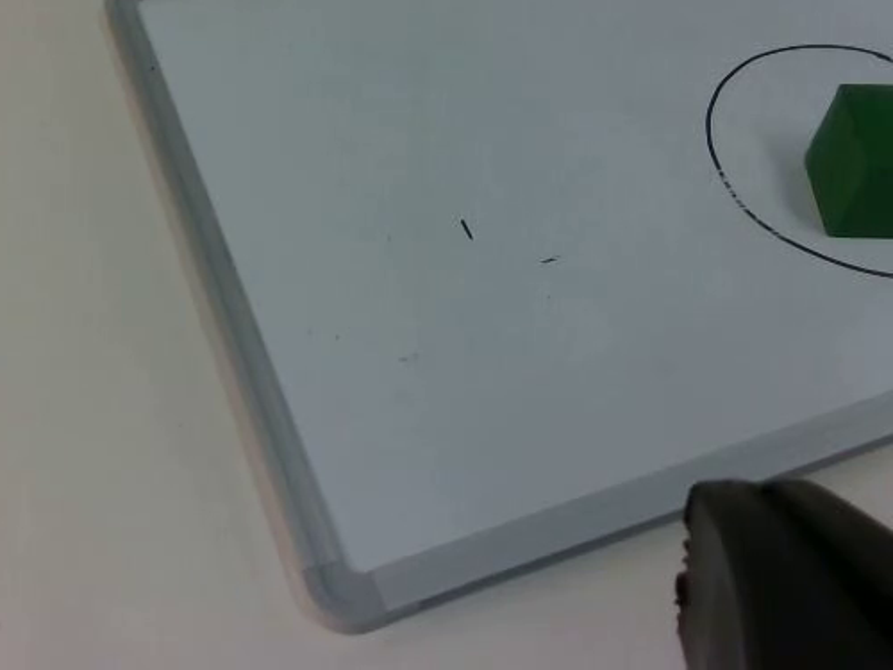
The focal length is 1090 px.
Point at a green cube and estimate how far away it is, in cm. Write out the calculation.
Position in the image: (856, 161)
Endpoints: (848, 84), (848, 236)
Apparent size = 236 − 84 = 152 px
True size ≈ 6.6 cm
Distance = focal length × true size ÷ apparent size = 1090 × 6.6 ÷ 152 = 47.3 cm
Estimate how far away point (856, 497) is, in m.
0.42
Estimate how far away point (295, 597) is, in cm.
39.0
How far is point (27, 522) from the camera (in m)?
0.41
